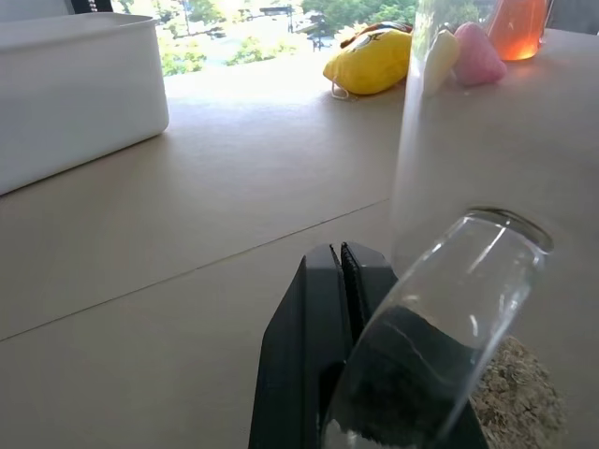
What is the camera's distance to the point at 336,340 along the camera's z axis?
64 mm

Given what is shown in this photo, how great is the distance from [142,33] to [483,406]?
0.33m

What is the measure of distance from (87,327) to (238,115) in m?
0.28

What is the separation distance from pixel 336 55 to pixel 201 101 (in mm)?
163

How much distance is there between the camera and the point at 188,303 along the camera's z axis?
0.553 feet

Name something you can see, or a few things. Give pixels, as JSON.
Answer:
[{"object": "clear glass", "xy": [449, 309]}]

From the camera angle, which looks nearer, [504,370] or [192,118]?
[504,370]

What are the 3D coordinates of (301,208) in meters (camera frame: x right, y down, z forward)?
(-0.001, -0.012, 0.231)

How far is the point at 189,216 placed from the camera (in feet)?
0.75

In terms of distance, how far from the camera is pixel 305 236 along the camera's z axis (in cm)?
20.6

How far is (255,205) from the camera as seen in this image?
23.4 cm

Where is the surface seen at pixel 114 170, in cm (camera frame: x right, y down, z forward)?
(-15.1, -4.6, 29.1)

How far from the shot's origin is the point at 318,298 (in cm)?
7.1

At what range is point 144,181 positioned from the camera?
27.3cm

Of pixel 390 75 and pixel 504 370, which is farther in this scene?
pixel 390 75

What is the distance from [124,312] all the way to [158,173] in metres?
0.14

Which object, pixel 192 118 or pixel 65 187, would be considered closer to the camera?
pixel 65 187

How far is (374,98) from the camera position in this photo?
0.40 m
